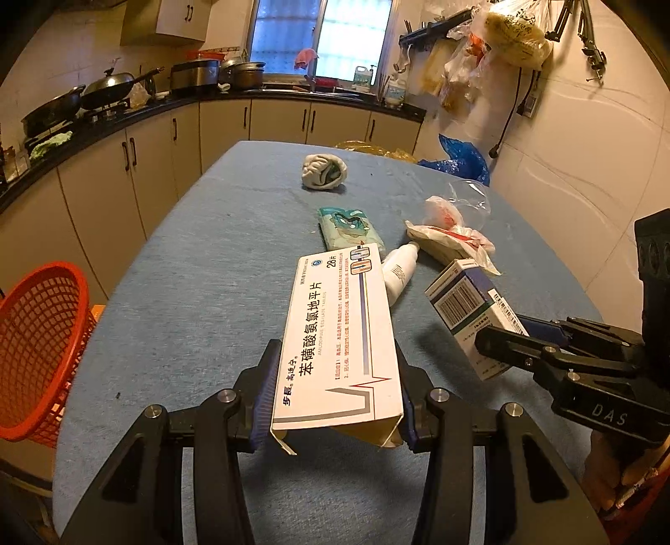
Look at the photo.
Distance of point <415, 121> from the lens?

About 1363 mm

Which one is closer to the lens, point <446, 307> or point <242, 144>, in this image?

Point <446, 307>

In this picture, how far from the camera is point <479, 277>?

About 150 mm

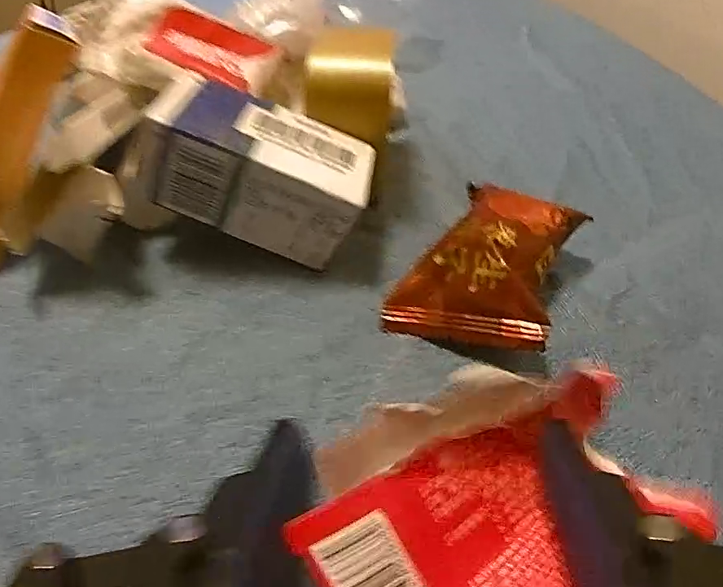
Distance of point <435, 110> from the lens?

About 270 mm

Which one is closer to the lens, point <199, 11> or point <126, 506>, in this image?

Point <126, 506>

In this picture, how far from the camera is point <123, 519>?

About 112 mm

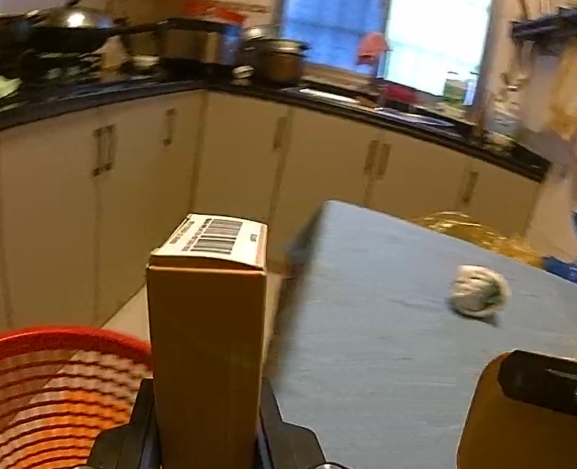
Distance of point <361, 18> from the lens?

About 2147 mm

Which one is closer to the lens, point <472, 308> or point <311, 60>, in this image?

Point <472, 308>

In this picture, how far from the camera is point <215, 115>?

About 1737 mm

